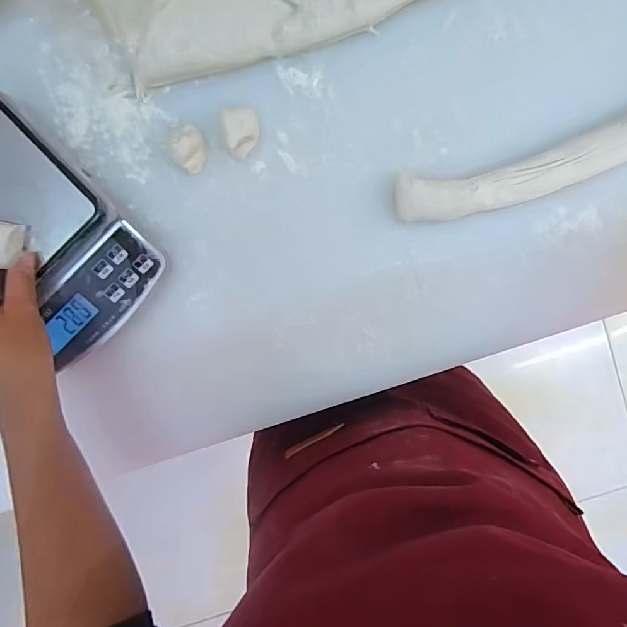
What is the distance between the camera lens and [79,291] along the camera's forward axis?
1.277ft

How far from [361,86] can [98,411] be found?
385 millimetres

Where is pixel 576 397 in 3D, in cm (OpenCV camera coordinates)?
(71.9, 23.1, 120.6)

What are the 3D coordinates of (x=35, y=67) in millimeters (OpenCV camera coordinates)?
(-252, -223, 400)

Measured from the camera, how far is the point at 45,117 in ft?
1.316

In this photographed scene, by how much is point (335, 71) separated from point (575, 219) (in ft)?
0.855

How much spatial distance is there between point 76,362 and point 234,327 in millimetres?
142

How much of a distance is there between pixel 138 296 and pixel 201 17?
0.797 ft

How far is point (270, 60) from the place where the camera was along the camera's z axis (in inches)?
15.84

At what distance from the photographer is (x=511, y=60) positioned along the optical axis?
39.4 centimetres

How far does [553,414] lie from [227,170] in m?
1.153

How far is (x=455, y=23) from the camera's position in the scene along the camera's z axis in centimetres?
39.5

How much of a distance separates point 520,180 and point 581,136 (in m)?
0.068

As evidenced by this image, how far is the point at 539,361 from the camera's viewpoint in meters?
1.188

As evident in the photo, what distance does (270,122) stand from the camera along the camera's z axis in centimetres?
40.4

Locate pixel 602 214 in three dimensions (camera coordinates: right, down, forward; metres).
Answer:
(0.269, -0.092, 0.411)

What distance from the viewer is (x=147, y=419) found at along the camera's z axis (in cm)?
42.2

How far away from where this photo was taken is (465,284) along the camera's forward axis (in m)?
0.416
